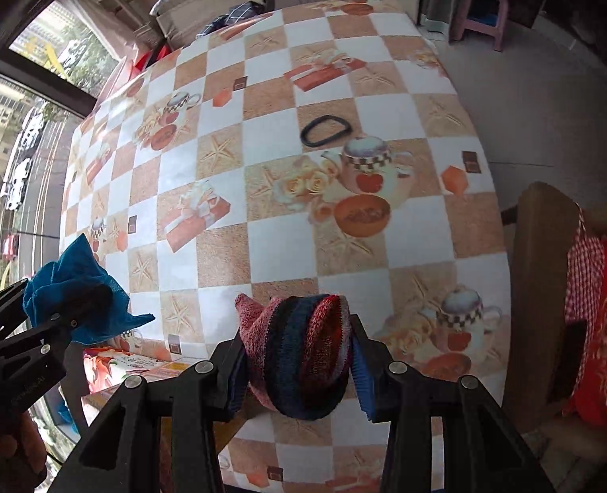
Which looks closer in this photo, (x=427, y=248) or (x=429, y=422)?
(x=429, y=422)

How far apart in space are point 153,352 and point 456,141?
0.44m

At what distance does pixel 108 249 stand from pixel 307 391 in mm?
378

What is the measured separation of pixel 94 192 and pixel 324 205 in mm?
420

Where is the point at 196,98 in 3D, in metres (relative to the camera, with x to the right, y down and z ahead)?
(-0.156, -0.219, 0.288)

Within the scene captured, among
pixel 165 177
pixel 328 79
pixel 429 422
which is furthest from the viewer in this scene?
pixel 165 177

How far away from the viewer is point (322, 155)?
0.777 feet

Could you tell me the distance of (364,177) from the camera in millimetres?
226

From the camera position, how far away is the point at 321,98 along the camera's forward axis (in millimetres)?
244

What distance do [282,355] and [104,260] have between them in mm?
377

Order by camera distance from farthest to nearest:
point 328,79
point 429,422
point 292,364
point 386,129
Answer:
1. point 328,79
2. point 386,129
3. point 292,364
4. point 429,422

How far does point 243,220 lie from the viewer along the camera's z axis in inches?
9.75

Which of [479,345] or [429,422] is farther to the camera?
[479,345]

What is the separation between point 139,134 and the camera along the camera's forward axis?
30.9 cm

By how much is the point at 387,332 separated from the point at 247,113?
0.939 ft

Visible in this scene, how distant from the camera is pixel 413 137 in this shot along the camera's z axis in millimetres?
218

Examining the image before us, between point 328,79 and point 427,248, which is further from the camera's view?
point 328,79

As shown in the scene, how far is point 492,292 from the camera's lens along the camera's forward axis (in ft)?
0.60

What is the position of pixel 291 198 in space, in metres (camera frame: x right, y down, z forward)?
(-0.012, -0.048, 0.239)

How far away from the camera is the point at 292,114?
0.818 ft

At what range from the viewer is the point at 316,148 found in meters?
0.24

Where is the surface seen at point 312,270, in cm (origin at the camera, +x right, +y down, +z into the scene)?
(0.8, 2.2, 22.6)

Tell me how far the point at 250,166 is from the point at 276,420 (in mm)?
279
